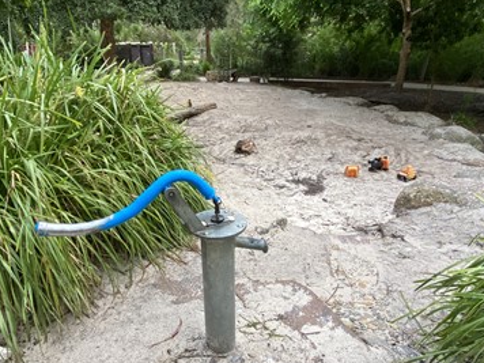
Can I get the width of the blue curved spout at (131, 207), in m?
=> 0.052
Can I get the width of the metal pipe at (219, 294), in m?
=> 0.128
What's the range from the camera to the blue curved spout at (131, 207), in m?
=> 1.770
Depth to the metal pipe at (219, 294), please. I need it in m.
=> 1.978
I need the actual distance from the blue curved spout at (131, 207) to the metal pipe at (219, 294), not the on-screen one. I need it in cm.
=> 56.2
